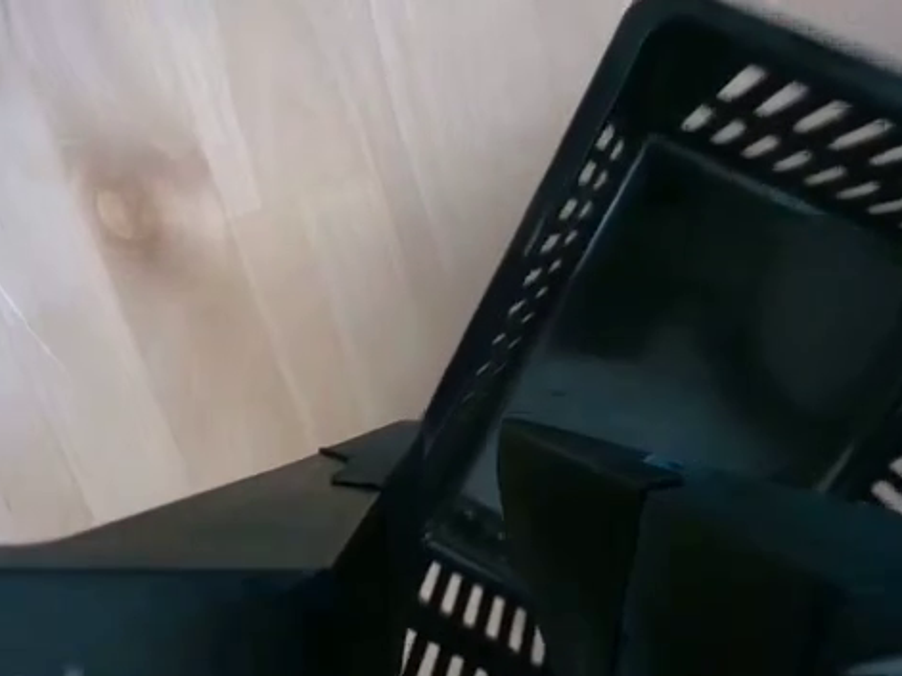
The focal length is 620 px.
Test item: indicate whether the black basket seen at column 778, row 328 is located left or right of the gripper. -> Right.
Would the jaws have to travel up or down in the wrist-cam image to be aimed directly at the black basket seen at column 778, row 328? -> Up.
How much more must the gripper move forward for its fingers to be level with the black basket seen at column 778, row 328 (inches)? -> 1.7 inches.
